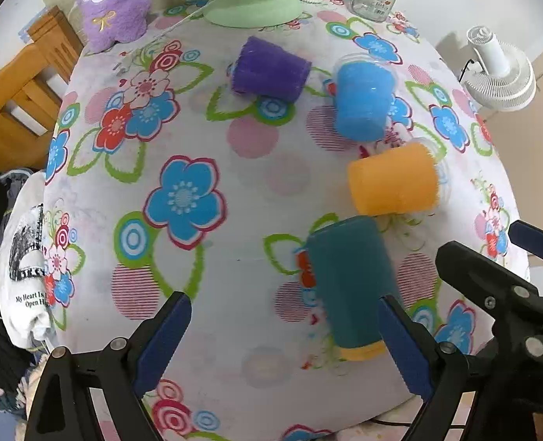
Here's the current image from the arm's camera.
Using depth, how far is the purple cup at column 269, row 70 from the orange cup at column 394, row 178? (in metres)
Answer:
0.157
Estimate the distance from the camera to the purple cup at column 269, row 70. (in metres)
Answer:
0.205
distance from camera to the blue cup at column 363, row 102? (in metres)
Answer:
0.205
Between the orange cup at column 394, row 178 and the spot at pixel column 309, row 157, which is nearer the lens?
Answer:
orange cup at column 394, row 178
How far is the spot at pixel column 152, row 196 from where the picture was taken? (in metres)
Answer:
0.227
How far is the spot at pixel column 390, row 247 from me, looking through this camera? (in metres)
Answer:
0.226
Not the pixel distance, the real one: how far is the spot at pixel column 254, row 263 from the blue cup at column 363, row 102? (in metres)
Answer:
0.190
